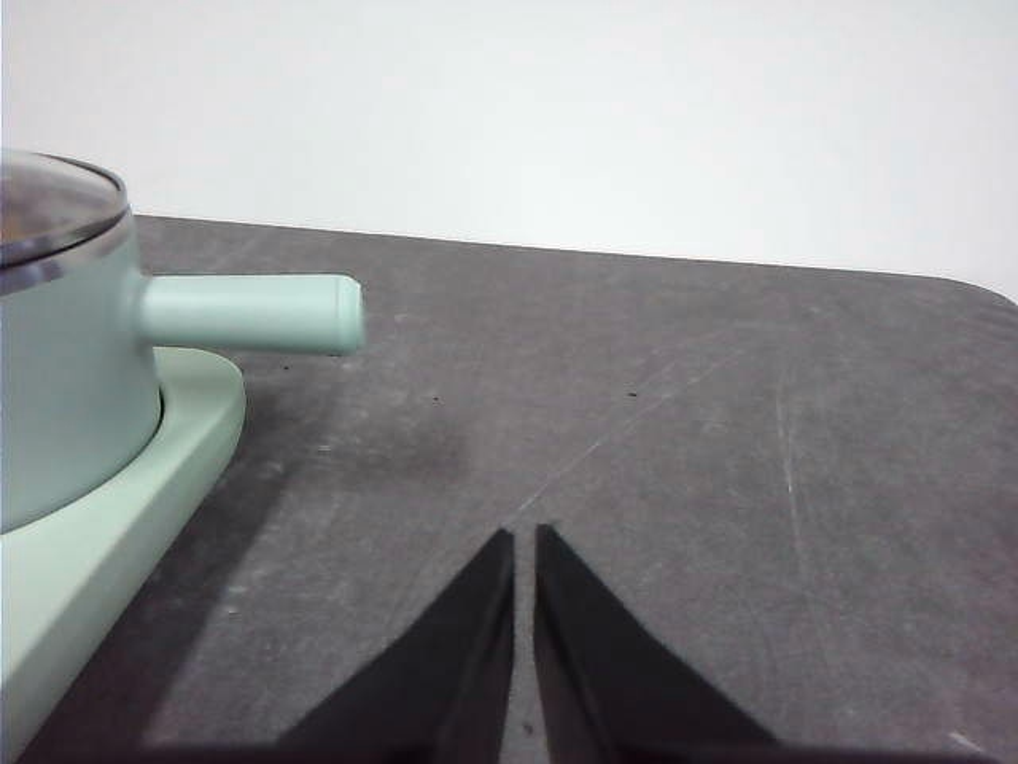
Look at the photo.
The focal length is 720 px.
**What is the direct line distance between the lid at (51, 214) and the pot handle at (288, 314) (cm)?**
8.1

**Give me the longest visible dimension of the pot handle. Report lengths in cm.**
7.8

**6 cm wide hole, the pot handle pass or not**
Yes.

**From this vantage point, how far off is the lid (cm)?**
23.9

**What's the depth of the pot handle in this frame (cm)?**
26.5

